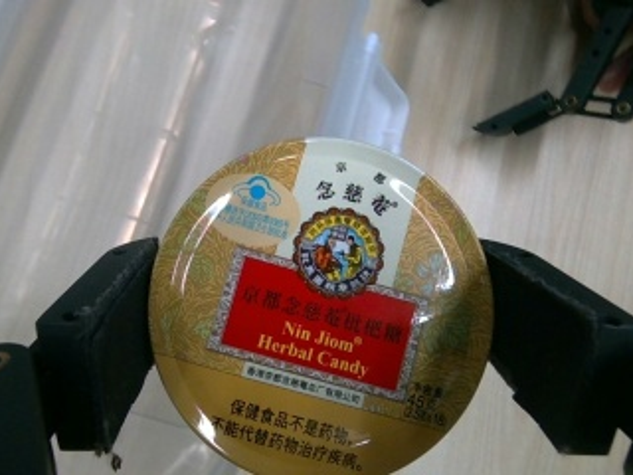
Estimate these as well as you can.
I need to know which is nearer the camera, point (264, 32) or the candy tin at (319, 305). The candy tin at (319, 305), I think.
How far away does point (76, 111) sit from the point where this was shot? 248 millimeters from the camera.
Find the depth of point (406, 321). That's 83 millimeters.
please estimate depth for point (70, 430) Point (70, 430) sits about 65 millimeters away.
